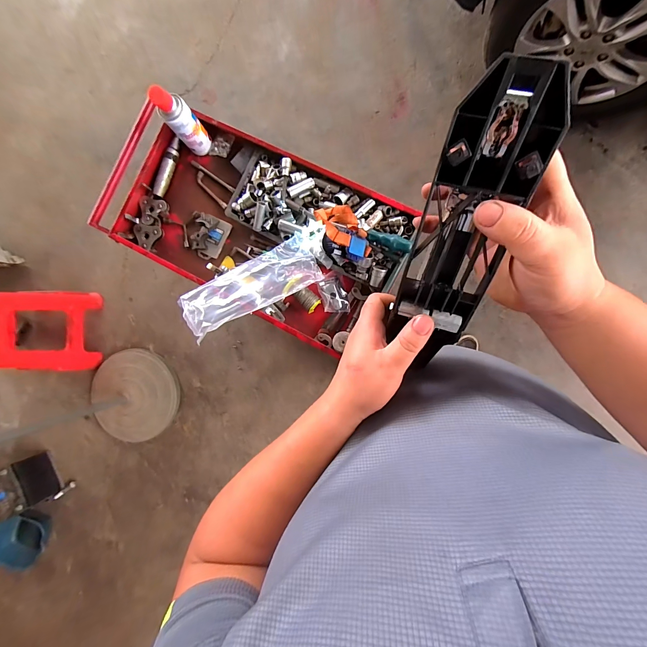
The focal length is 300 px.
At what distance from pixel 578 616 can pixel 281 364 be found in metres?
1.362

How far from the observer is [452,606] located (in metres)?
0.158

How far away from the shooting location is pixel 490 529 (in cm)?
17.9

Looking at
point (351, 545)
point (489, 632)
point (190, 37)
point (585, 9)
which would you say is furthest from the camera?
point (190, 37)

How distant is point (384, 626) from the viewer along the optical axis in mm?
159

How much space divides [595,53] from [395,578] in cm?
159.6

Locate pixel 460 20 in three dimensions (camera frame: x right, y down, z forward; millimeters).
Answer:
(623, -1382, 1360)

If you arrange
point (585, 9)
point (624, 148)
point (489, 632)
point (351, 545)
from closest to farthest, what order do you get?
point (489, 632) → point (351, 545) → point (585, 9) → point (624, 148)

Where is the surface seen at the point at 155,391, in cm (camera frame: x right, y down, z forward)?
(-80.5, 32.2, 143.0)

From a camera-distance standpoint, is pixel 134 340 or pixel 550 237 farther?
pixel 134 340

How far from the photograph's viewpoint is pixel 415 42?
4.613 ft

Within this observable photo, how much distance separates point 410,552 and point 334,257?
0.560 m

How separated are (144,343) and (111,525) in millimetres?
903

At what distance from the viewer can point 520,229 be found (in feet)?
0.647

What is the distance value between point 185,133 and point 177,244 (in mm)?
254

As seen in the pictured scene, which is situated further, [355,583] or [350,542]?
[350,542]

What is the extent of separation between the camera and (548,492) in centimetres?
18.4

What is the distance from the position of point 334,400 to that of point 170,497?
1.695 meters

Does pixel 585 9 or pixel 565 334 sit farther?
pixel 585 9

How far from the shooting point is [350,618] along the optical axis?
0.166 meters

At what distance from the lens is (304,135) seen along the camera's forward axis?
142.3 cm

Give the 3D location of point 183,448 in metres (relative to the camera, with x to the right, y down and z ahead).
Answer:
(-0.696, 0.617, 1.479)

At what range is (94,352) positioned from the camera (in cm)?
151.4
